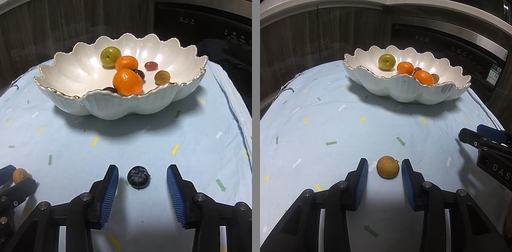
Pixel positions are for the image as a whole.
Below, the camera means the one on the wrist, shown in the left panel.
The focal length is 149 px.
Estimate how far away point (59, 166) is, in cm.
14.7
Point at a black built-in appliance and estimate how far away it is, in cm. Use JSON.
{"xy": [236, 42], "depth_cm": 29.4}
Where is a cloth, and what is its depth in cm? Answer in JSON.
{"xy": [188, 131], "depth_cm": 18.3}
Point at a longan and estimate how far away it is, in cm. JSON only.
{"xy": [19, 175], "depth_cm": 11.5}
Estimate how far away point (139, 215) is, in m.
0.115
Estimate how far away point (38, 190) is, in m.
0.122
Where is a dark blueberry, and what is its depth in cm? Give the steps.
Location: (138, 177)
Edge pixels: (129, 183), (148, 172)
Span in pixels = √((148 - 129)² + (183 - 172)²) = 22 px
Real span ≈ 2.1 cm
Distance from the camera = focal length · real span / span in pixels = 149 · 2.1 / 22 = 14.2 cm
